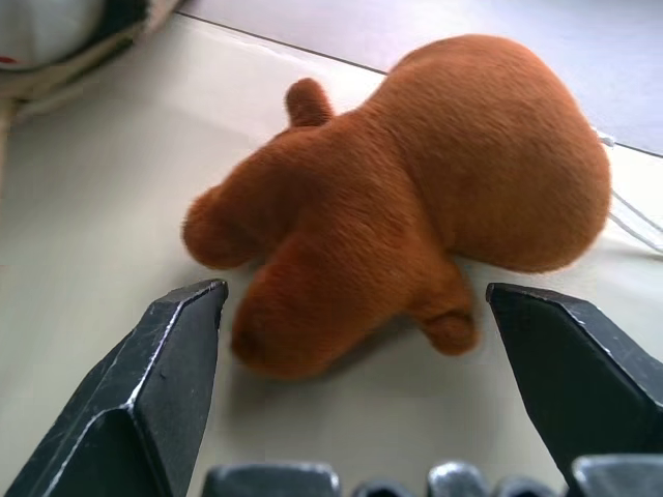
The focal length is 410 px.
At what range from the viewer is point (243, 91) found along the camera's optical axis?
0.168 meters

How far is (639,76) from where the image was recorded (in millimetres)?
155

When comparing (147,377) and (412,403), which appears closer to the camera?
(147,377)

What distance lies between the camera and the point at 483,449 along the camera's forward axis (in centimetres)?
9.4

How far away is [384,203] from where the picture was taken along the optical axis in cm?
8.9

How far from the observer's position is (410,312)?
100 millimetres

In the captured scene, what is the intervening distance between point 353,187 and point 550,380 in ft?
0.181

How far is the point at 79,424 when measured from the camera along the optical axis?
55 mm

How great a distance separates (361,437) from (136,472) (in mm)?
55

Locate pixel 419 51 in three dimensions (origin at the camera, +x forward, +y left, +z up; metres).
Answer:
(0.106, -0.024, 0.051)

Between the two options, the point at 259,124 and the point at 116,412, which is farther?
the point at 259,124

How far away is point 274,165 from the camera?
3.77 inches

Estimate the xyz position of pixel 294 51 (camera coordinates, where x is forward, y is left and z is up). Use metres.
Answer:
(0.179, 0.014, 0.087)

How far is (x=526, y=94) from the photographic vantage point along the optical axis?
0.291 feet

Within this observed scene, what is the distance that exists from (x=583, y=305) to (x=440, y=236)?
3.3 centimetres

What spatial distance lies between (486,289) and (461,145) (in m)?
0.047

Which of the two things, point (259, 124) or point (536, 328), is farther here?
point (259, 124)

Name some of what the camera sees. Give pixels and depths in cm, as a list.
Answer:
- toy [413,197]: 9.1 cm
